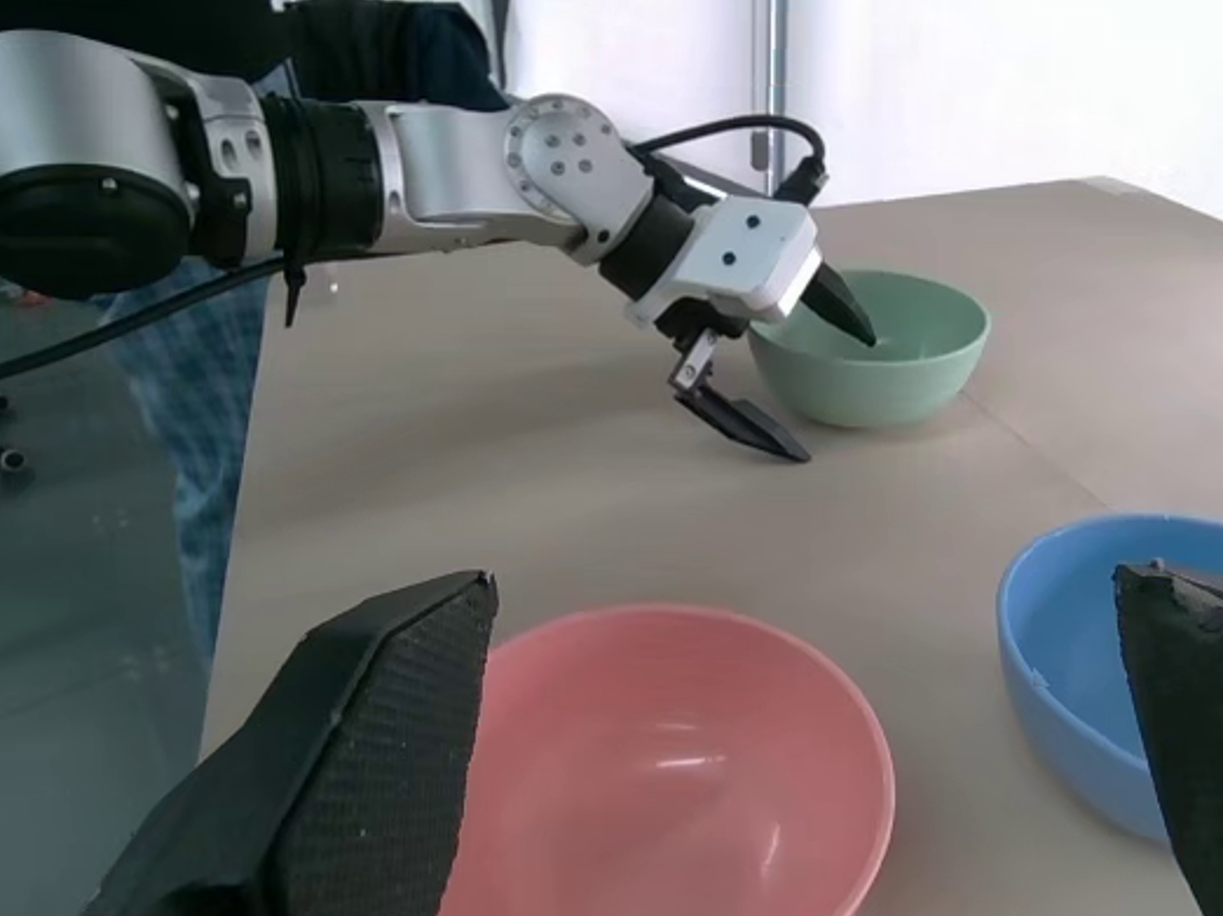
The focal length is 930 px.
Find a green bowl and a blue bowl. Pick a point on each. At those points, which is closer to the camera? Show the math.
Green bowl: pixel (844, 383), depth: about 46.6 cm
Blue bowl: pixel (1057, 722), depth: about 27.3 cm
Compare the depths: 27.3 < 46.6
Closer: blue bowl
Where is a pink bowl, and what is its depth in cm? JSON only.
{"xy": [678, 821], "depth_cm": 29.2}
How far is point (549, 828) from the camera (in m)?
0.283
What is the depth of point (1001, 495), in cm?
44.9
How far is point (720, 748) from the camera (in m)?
0.305
